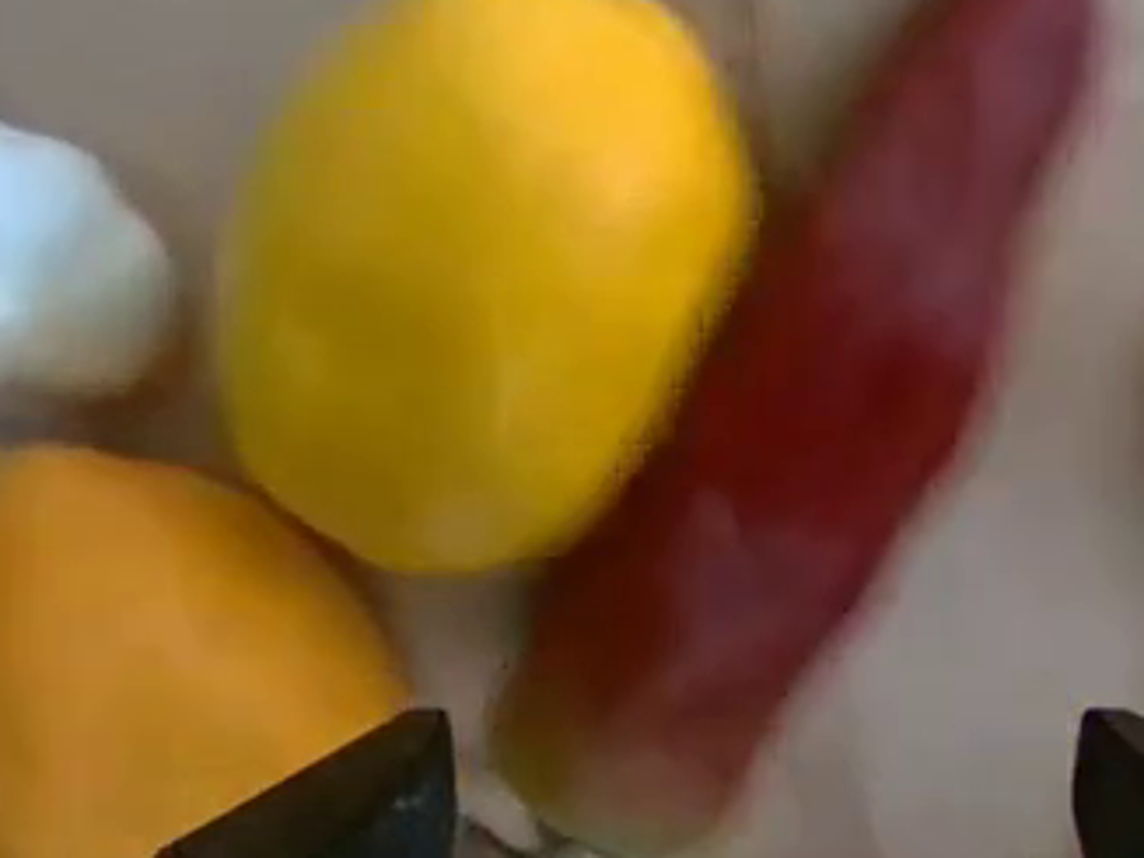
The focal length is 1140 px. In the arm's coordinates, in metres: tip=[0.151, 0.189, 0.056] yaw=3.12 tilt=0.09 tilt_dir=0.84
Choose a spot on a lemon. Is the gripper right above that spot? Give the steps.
Lemon: at (474, 250)
Going straight down, the gripper lands at: (777, 619)
Error right in the image: about -0.030 m
Error up in the image: about 0.045 m
Image right, in the arm's axes = (cos(yaw), sin(yaw)) = (cos(3.12), sin(3.12)) = (-1.000, 0.022)
Image up, in the arm's axes = (-sin(yaw), cos(yaw)) = (-0.022, -1.000)
Move = error right * image right + error up * image up = -0.030 * (-1.000, 0.022) + 0.045 * (-0.022, -1.000) = (0.029, -0.046) m
Goal = tip + move = (0.151, 0.189) + (0.029, -0.046) = (0.180, 0.143) m
Distance to move = sqrt(0.029^2 + (-0.046)^2) = 0.054 m
Lined up (within 0.02 m)? 0.054 >= 0.02, so no
